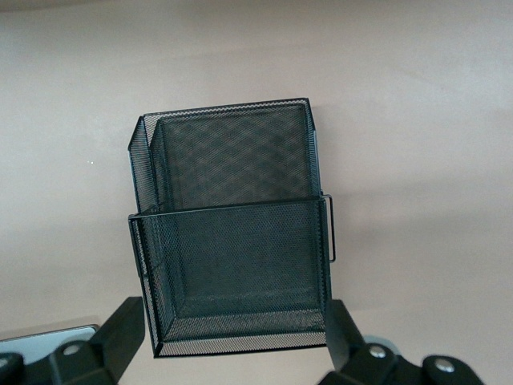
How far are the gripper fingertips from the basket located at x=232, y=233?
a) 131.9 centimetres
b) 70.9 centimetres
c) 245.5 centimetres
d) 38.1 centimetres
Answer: d
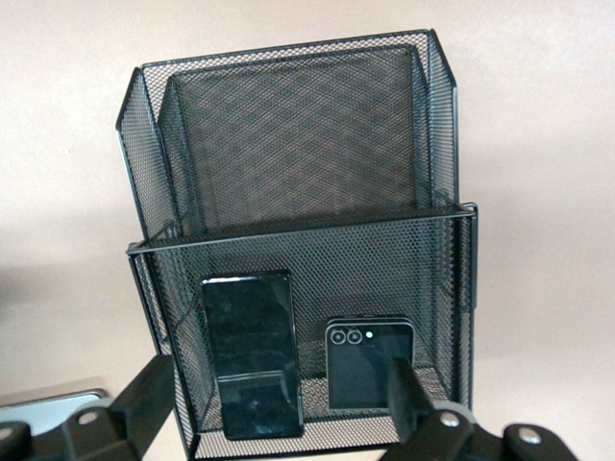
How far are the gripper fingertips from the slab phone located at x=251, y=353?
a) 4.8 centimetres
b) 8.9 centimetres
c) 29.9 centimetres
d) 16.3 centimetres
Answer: d
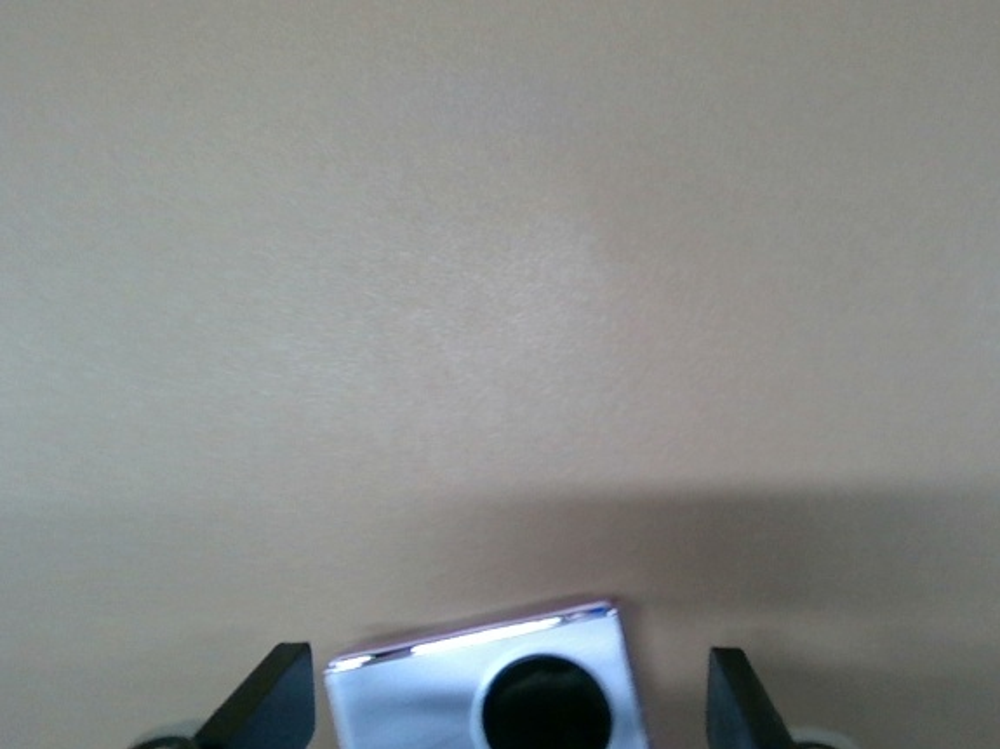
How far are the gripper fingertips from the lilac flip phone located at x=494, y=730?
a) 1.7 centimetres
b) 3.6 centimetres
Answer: a
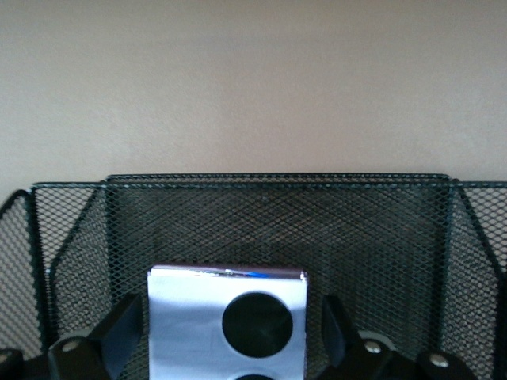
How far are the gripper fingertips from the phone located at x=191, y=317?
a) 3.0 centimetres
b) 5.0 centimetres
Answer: a
